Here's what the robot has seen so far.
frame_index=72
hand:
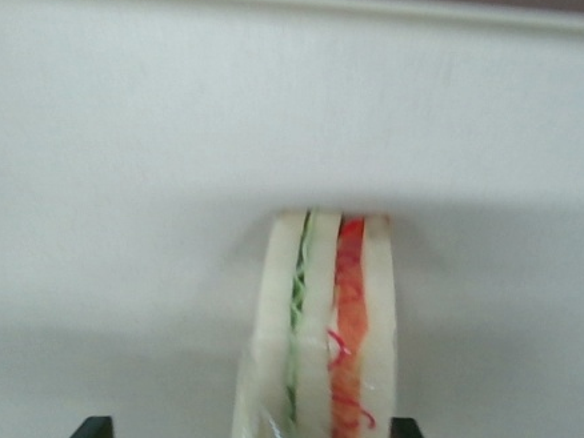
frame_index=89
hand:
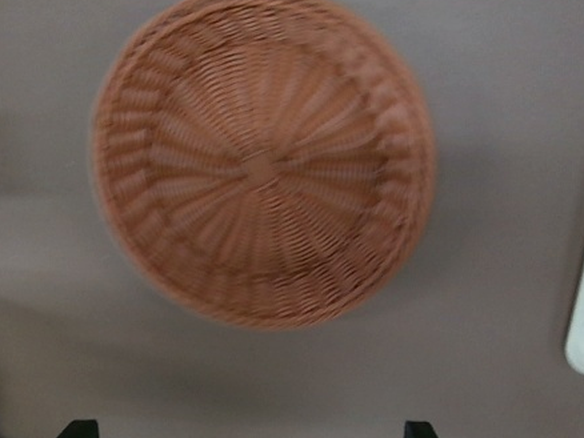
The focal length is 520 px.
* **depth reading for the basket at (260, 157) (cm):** 48.6
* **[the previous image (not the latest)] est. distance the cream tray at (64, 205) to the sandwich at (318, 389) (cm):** 13.9
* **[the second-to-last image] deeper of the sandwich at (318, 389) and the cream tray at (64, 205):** cream tray
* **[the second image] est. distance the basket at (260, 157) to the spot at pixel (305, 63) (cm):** 9.2
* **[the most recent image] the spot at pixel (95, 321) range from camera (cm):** 56.1
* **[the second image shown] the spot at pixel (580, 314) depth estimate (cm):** 49.9
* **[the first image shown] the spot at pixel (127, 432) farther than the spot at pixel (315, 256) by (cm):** 5.4
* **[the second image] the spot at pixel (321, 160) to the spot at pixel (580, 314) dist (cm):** 29.7
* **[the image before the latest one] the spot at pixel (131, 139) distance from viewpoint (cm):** 21.8
